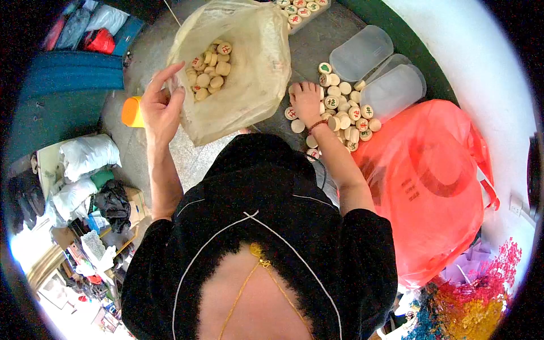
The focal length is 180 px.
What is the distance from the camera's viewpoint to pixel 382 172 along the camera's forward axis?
418 mm

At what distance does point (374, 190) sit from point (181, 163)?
1.477 m

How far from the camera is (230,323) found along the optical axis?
0.355 feet

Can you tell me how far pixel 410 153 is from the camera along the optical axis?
1.134ft

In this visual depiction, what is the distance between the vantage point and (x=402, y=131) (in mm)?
378

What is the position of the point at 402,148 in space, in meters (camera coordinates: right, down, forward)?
(0.339, -0.074, 0.373)

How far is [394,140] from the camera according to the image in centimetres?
39.8

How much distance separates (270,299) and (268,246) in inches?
2.28

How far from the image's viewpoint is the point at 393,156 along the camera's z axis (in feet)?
1.303

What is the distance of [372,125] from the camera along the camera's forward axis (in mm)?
457

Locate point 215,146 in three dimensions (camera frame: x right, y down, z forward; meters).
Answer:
(-0.480, -0.241, 1.322)

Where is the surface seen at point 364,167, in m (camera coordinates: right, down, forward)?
(0.259, -0.027, 0.460)

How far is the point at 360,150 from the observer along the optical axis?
19.24 inches

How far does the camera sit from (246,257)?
0.160m
